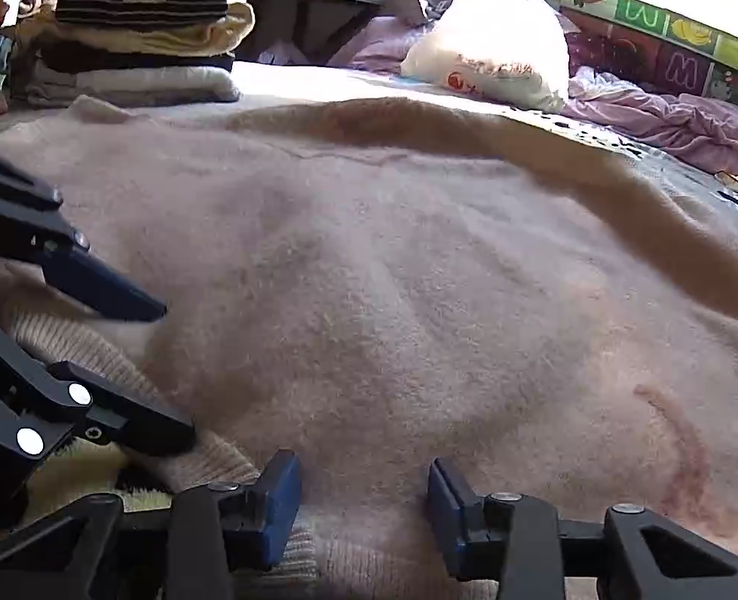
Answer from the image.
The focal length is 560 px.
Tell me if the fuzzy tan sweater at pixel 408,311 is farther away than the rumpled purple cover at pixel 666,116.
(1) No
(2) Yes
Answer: 1
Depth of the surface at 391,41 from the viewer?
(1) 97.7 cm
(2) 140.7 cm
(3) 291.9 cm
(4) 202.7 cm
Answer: 2
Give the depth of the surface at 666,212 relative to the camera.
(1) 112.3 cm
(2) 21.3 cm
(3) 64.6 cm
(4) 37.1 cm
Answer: 4
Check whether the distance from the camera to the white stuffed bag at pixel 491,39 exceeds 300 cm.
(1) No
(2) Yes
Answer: 1
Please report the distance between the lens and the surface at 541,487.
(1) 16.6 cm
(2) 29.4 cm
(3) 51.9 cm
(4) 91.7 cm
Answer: 1
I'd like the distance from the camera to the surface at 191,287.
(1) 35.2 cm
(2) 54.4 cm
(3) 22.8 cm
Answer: 3
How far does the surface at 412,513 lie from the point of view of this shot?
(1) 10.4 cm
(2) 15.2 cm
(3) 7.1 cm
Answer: 2
